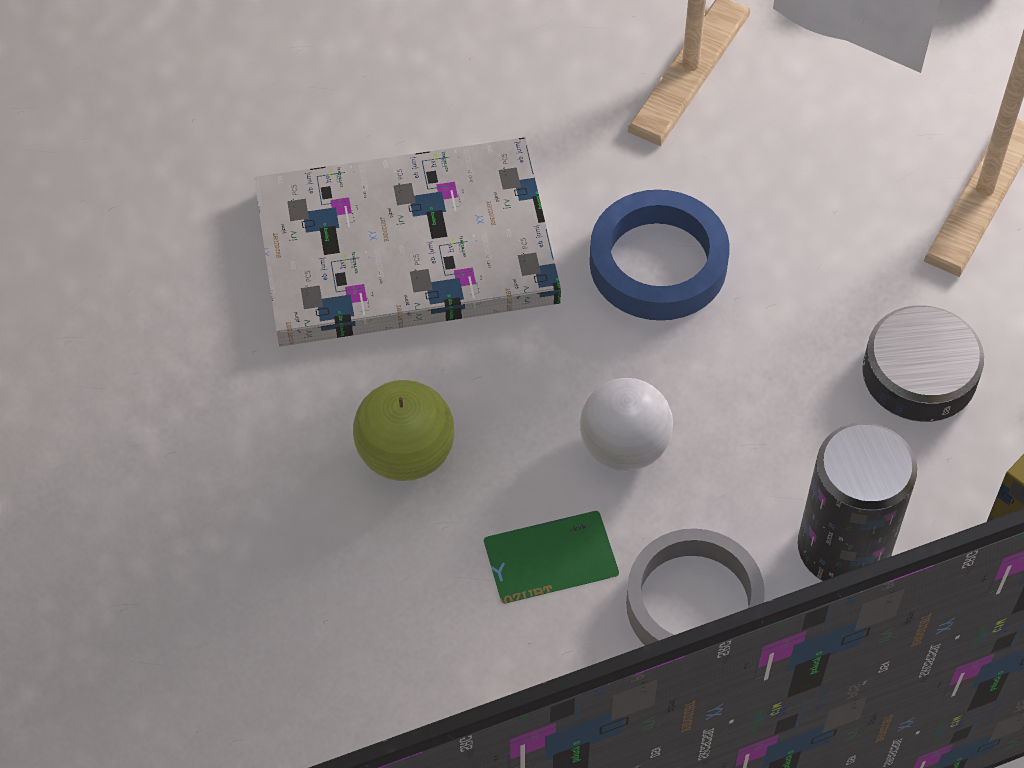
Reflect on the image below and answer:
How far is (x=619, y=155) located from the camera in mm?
1646

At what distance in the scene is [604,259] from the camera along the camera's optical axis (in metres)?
1.563

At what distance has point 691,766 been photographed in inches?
42.13

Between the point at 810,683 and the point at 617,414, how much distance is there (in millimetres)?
435

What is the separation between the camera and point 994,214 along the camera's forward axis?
1.608 metres

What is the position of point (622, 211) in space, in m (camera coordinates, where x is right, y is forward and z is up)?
(0.085, 1.586, 0.133)

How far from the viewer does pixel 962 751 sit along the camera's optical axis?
4.044 feet

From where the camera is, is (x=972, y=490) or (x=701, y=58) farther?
(x=701, y=58)

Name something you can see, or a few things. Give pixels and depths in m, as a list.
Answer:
- ball [626,424]: 1.441 m
- book [405,241]: 1.577 m

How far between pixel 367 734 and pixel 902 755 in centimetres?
37.7

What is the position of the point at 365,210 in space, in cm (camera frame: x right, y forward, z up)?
(-11.3, 159.3, 13.4)

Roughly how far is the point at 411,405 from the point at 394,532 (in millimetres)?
94

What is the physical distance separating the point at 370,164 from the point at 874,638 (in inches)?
28.77

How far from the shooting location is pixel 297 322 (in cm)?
153.9

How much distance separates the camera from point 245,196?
1.626 meters

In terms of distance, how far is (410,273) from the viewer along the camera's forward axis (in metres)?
1.562

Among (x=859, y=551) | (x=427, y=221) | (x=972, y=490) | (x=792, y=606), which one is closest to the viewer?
(x=792, y=606)

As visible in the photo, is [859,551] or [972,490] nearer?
[859,551]
